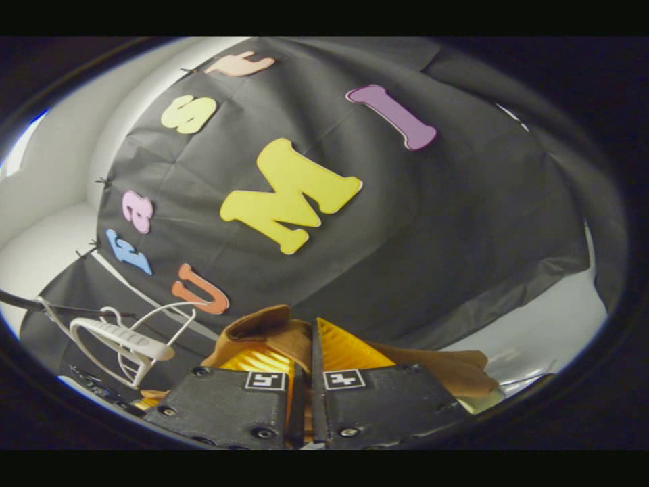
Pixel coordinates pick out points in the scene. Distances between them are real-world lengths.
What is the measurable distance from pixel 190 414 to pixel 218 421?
0.010 metres

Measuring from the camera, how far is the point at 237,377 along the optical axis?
6.6 centimetres

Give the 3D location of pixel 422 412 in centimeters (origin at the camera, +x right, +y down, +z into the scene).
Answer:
(3.6, 6.1, 4.7)

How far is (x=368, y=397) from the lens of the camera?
0.059m

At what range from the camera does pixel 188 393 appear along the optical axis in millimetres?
50

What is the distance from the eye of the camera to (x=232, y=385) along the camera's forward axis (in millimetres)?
61

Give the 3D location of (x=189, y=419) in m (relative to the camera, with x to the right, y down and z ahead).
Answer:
(-0.040, 0.062, 0.037)

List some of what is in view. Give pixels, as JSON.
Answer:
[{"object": "white hangers", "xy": [123, 339]}]

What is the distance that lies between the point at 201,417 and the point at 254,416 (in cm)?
1.8

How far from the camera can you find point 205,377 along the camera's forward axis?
0.062 m

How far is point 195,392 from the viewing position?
2.03 inches

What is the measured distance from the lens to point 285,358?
0.092 m

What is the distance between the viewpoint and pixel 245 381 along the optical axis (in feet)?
0.212
